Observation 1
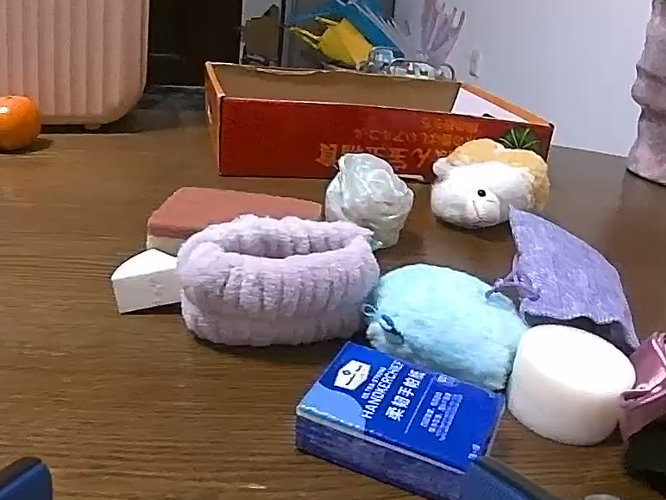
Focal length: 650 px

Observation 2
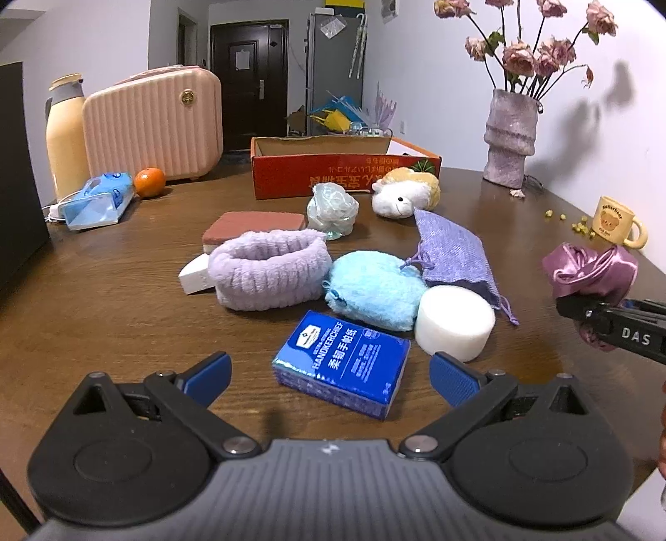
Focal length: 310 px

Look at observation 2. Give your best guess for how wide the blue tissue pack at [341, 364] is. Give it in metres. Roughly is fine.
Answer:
0.08
